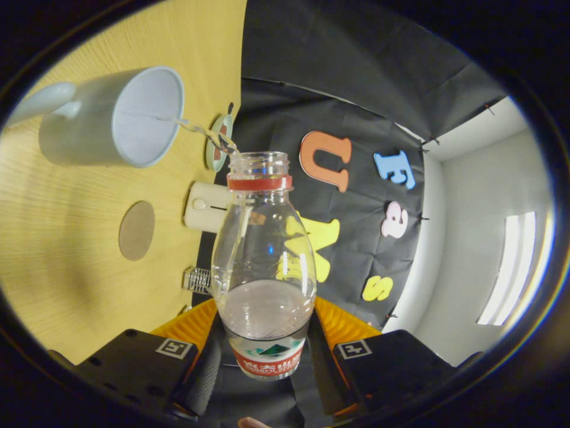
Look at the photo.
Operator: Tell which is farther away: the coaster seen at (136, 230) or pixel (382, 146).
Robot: Pixel (382, 146).
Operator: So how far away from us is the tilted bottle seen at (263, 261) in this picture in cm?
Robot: 8.6 centimetres.
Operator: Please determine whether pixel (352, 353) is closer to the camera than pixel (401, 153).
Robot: Yes.
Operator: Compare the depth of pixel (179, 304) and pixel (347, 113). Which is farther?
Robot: Pixel (347, 113).
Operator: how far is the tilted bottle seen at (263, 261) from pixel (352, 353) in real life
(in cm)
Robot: 6.5 centimetres.
